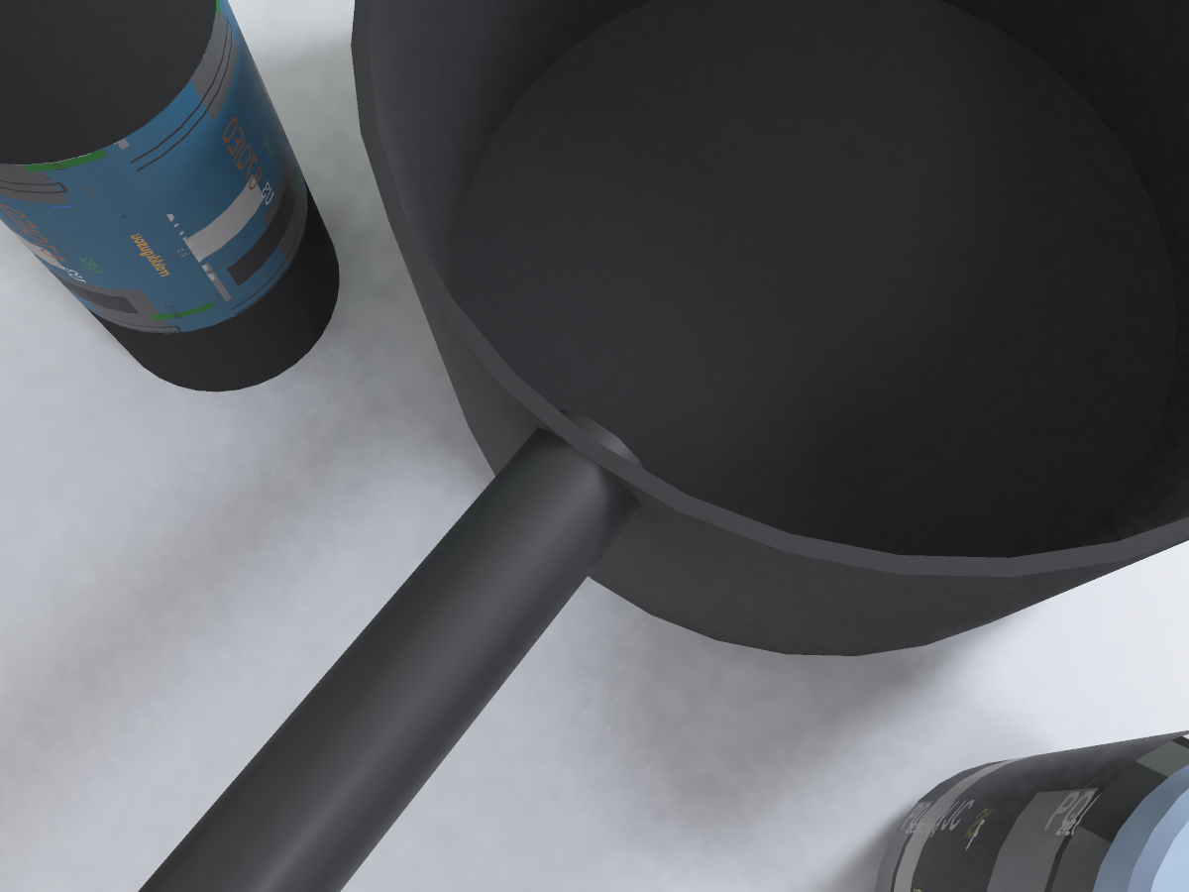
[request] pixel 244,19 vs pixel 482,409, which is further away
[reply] Pixel 244,19.
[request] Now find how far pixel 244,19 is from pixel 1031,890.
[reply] 29.9 centimetres.
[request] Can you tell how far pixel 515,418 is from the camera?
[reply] 21.4 centimetres.
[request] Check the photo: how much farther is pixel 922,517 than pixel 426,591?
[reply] 12.2 centimetres.
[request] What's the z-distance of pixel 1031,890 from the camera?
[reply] 18.6 centimetres.
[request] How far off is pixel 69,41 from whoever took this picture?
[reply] 18.9 centimetres.
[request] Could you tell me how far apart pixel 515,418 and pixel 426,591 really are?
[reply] 3.9 centimetres.
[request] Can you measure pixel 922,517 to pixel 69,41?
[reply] 21.4 centimetres.
